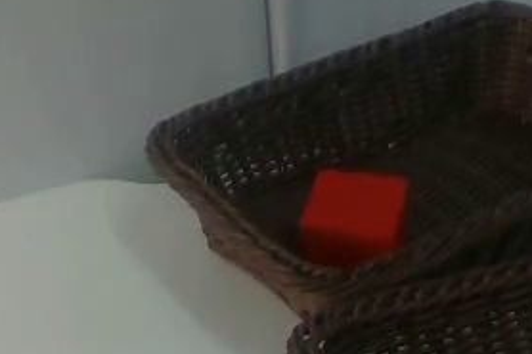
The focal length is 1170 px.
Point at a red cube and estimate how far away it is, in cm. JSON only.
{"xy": [351, 217], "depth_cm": 60.4}
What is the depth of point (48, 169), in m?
0.742
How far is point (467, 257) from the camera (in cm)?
59.7
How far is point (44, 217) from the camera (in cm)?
73.1
